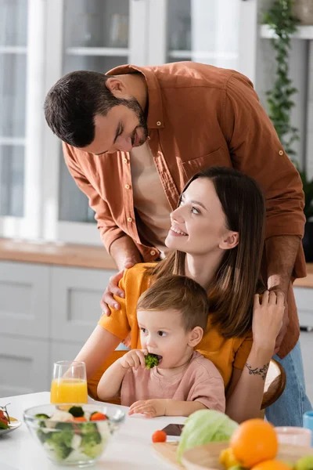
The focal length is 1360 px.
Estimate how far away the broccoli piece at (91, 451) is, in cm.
285.8
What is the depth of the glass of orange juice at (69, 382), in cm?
327.1
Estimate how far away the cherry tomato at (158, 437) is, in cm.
299.1
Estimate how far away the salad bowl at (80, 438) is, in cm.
284.2
